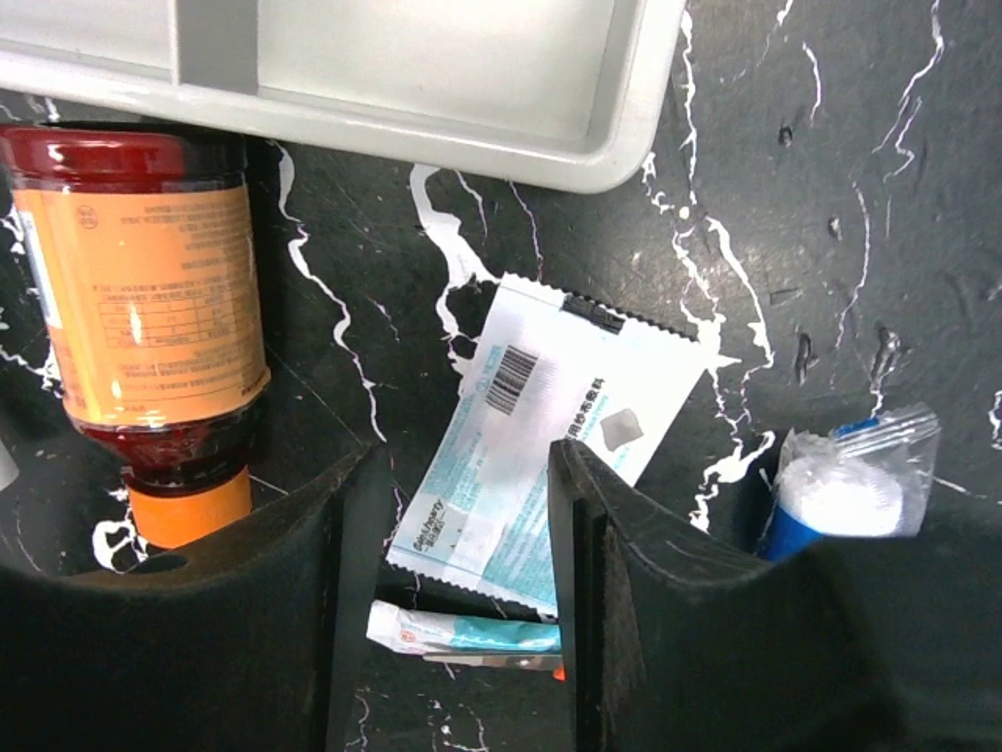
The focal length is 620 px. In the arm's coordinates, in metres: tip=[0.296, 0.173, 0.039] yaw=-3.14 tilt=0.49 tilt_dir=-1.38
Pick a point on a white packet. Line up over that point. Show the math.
White packet: pixel (555, 375)
Where the gripper would land: (479, 408)
Gap right in the image ≈ 0.020 m
Gap up in the image ≈ 0.011 m
Image right, in the arm's axes = (cos(yaw), sin(yaw)) = (cos(-3.14), sin(-3.14)) = (-1.000, -0.002)
Image up, in the arm's axes = (-sin(yaw), cos(yaw)) = (0.002, -1.000)
Move = gap right · image right + gap up · image up = 0.020 · (-1.000, -0.002) + 0.011 · (0.002, -1.000) = (-0.020, -0.011) m
Goal = tip + move = (0.296, 0.173) + (-0.020, -0.011) = (0.276, 0.162) m
Distance to move = √((-0.020)² + (-0.011)²) = 0.023 m
Lined up to begin with (within 0.02 m)? 0.023 ≥ 0.02, so no
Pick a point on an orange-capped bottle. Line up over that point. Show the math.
Orange-capped bottle: pixel (133, 212)
Where the gripper would land: (479, 408)
Gap right in the image ≈ -0.061 m
Gap up in the image ≈ 0.058 m
Image right, in the arm's axes = (cos(yaw), sin(yaw)) = (cos(-3.14), sin(-3.14)) = (-1.000, -0.002)
Image up, in the arm's axes = (-sin(yaw), cos(yaw)) = (0.002, -1.000)
Move = gap right · image right + gap up · image up = -0.061 · (-1.000, -0.002) + 0.058 · (0.002, -1.000) = (0.061, -0.058) m
Goal = tip + move = (0.296, 0.173) + (0.061, -0.058) = (0.357, 0.115) m
Distance to move = √(0.061² + (-0.058)²) = 0.084 m
Lined up to begin with (within 0.02 m)? 0.084 ≥ 0.02, so no
